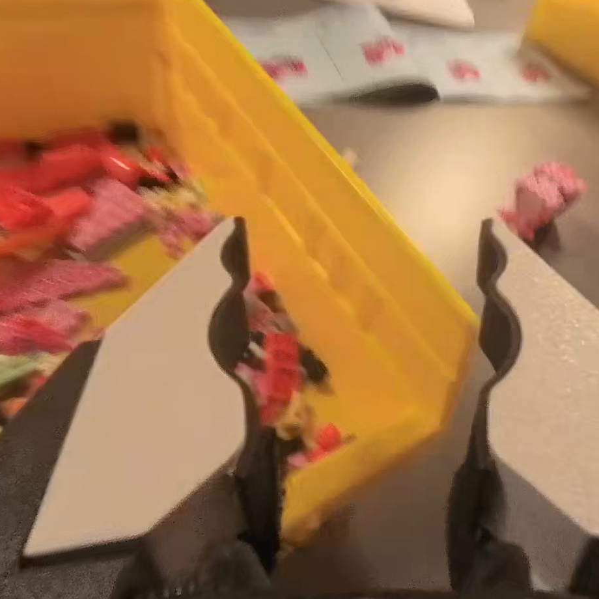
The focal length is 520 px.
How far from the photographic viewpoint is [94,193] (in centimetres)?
32.2

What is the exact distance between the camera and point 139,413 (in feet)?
0.271

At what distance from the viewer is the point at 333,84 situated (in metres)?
0.437

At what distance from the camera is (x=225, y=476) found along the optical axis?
7.2cm

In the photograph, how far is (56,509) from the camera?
71 mm

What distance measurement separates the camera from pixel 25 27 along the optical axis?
29.6 centimetres

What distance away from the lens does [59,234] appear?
291mm

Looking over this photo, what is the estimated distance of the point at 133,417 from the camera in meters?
0.082

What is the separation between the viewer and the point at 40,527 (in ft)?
0.227
